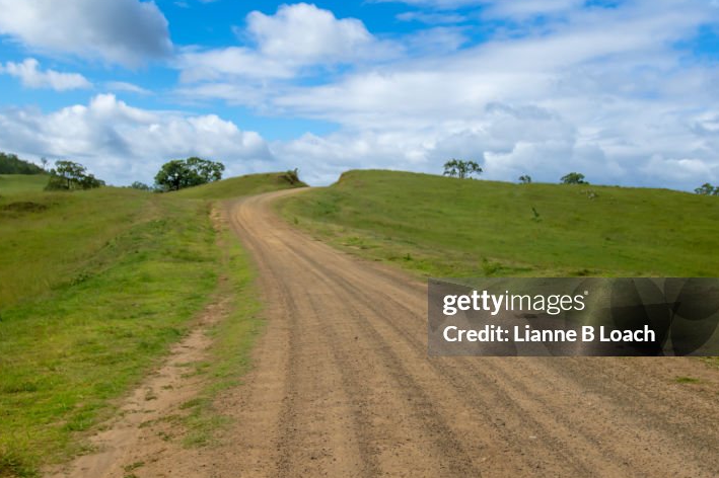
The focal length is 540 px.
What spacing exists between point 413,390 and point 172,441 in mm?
4254

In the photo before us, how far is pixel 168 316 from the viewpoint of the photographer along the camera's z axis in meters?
18.0

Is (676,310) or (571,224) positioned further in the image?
(571,224)

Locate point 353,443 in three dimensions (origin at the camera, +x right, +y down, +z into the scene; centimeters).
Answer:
(-11, 295, 806)

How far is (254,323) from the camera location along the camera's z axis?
16.2 meters

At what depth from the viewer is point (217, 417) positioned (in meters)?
9.23

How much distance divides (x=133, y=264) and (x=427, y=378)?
2130 centimetres

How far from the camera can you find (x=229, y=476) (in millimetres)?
7153

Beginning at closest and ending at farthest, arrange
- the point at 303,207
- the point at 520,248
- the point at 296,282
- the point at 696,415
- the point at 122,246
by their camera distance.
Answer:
the point at 696,415, the point at 296,282, the point at 122,246, the point at 520,248, the point at 303,207

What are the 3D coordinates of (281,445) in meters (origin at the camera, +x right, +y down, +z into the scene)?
(-1.15, 3.00, 8.05)

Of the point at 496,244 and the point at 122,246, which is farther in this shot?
the point at 496,244

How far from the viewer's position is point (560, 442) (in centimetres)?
806

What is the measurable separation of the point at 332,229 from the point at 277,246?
10.5m

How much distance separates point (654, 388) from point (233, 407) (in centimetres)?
755

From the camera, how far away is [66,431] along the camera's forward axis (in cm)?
894

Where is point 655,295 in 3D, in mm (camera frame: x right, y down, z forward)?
(7552, 1411, 14468)

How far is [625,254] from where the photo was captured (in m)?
48.2

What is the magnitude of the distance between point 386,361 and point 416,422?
3.24 meters

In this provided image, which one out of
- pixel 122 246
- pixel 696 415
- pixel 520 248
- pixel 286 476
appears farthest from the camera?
pixel 520 248

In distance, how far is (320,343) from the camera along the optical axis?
44.5ft

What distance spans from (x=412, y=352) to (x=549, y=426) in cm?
432

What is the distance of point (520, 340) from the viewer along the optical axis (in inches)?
536

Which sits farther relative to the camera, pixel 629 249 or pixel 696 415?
pixel 629 249
